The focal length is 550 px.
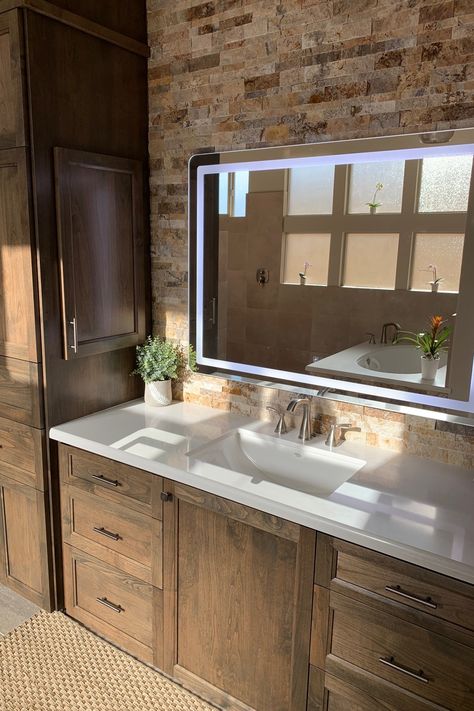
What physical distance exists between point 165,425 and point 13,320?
0.72 m

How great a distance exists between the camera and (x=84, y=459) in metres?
2.08

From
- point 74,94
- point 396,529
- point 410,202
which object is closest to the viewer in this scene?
point 396,529

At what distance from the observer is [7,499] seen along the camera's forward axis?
2.37 meters

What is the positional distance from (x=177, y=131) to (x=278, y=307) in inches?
35.0

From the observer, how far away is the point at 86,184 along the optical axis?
6.95 ft

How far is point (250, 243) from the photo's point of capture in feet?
7.02

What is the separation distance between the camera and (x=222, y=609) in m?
1.78

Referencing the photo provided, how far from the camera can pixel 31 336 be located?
208 cm

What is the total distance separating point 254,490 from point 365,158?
1.14 metres

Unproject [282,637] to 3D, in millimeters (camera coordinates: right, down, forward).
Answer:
(136, 842, 1644)

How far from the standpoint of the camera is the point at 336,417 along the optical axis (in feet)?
6.80

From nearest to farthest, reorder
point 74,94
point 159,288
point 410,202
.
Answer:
point 410,202 → point 74,94 → point 159,288

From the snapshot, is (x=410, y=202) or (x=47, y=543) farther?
(x=47, y=543)

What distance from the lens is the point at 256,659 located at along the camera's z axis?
1717 millimetres

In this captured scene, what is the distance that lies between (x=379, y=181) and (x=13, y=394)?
63.2 inches

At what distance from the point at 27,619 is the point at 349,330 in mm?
1773

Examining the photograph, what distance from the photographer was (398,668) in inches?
55.9

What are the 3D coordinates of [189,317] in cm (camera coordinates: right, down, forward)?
(-21, -17, 240)

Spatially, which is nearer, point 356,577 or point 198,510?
point 356,577

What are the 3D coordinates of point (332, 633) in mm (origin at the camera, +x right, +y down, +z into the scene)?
(266, 774, 1533)

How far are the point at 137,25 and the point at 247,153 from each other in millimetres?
772

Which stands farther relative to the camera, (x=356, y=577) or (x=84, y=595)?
(x=84, y=595)
